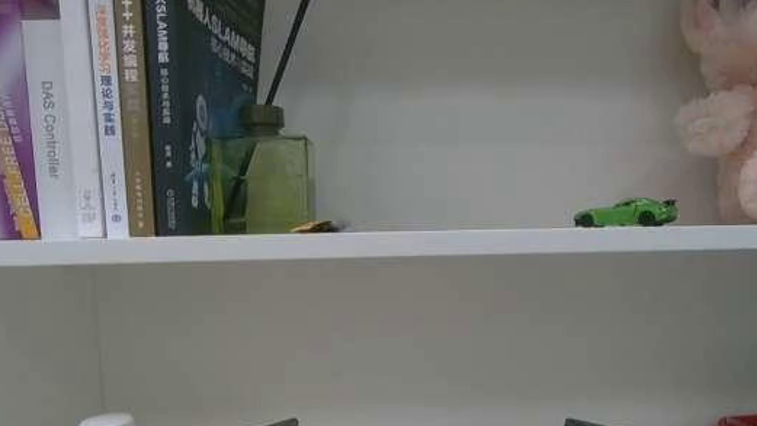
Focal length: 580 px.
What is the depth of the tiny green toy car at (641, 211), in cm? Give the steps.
Physical span ≈ 7.9 cm
Edges: (577, 213), (677, 211)
Span in the image = sqrt((677 - 577)^2 + (213 - 211)^2) = 100 px
Distance = focal length * physical span / span in the image = 580 * 7.9 / 100 = 45.8 cm
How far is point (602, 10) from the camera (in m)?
0.64
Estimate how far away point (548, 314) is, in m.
0.68
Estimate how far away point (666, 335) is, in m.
0.69
